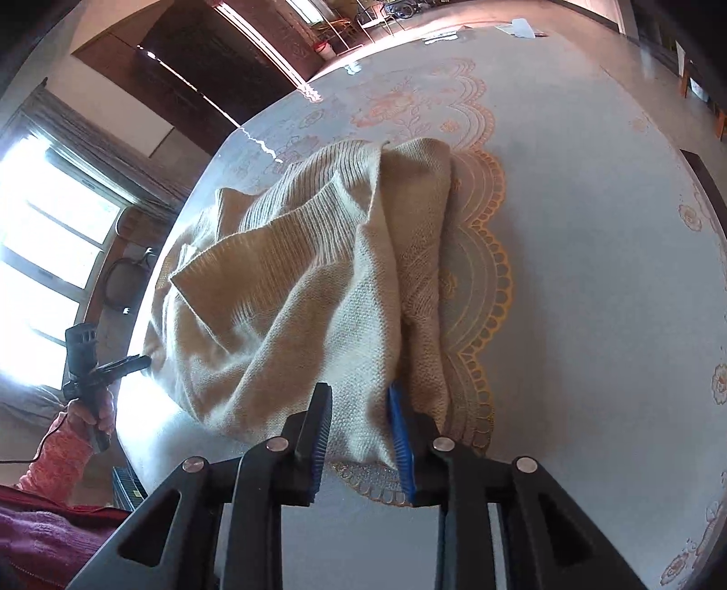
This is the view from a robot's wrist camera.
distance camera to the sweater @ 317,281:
0.202m.
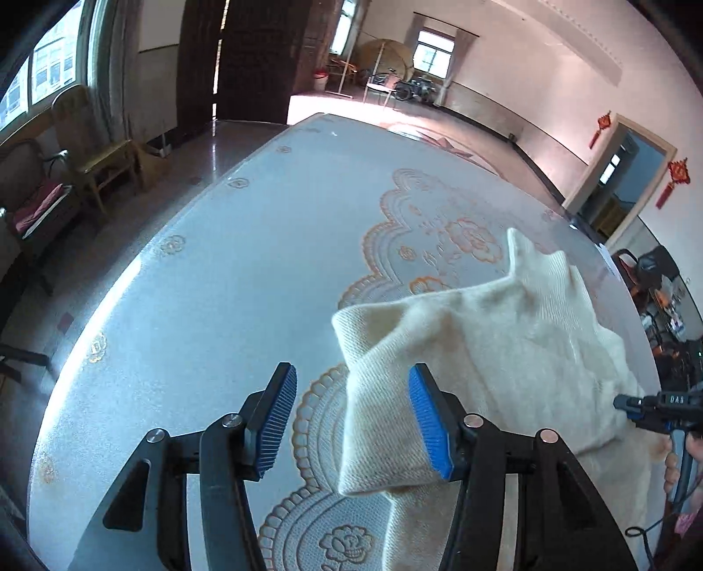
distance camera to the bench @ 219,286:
0.209m.
